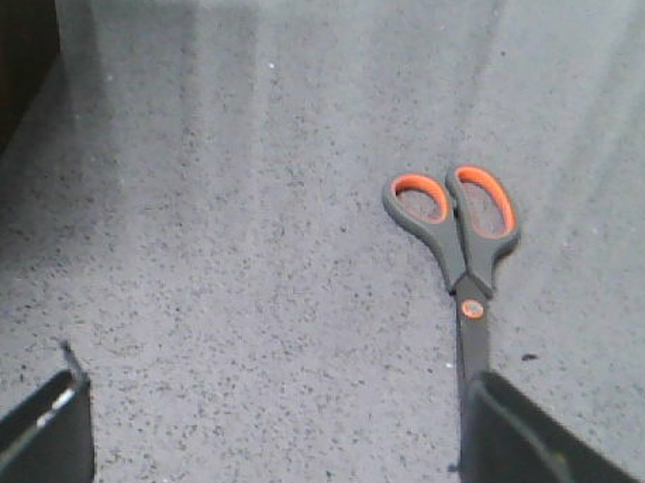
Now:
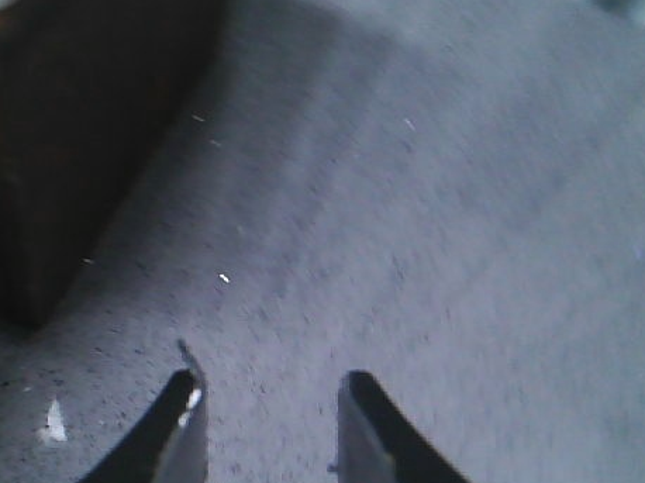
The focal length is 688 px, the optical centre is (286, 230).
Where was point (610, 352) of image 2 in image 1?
[523, 194]
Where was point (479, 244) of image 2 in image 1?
[367, 139]
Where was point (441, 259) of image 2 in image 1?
[334, 159]
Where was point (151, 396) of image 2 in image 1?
[53, 341]
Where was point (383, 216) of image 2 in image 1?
[266, 138]
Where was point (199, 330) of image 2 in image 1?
[94, 271]
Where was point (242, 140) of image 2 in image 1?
[104, 108]
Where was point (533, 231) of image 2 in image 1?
[416, 119]
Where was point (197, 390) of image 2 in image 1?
on the gripper
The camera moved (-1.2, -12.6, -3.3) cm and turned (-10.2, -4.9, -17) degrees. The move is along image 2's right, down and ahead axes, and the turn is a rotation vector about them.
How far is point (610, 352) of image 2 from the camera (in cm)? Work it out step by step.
In image 1: (523, 194)
Lens distortion: small
With the camera's turn undone = (523, 194) rotated by (10.2, 4.9, 17) degrees = (614, 152)
Parallax in y = 152 - 352 = -200 px
Pixels from centre = 152 - 230 = -78 px
Depth = (focal length * move down - pixels from centre * move ahead) / parallax = (688 * (-12.6) - (-78) * (-3.3)) / (-200) = (-8668.8 - 257.4) / (-200) = -8926.2 / (-200) = 44.6 cm
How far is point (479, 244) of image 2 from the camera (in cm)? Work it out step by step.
In image 1: (367, 139)
Lens distortion: small
With the camera's turn undone = (367, 139) rotated by (10.2, 4.9, 17) degrees = (474, 48)
Parallax in y = 48 - 244 = -196 px
Pixels from centre = 48 - 230 = -182 px
Depth = (focal length * move down - pixels from centre * move ahead) / parallax = (688 * (-12.6) - (-182) * (-3.3)) / (-196) = (-8668.8 - 600.6) / (-196) = -9269.4 / (-196) = 47.3 cm
